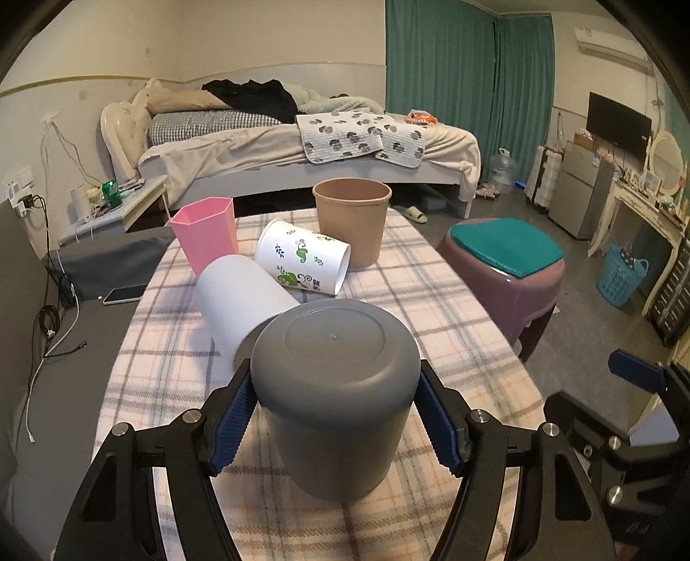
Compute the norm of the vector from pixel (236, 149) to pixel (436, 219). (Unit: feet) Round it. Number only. 4
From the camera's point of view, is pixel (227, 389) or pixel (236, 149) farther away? pixel (236, 149)
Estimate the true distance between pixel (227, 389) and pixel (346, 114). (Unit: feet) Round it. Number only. 5
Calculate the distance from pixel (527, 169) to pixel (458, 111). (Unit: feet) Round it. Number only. 4
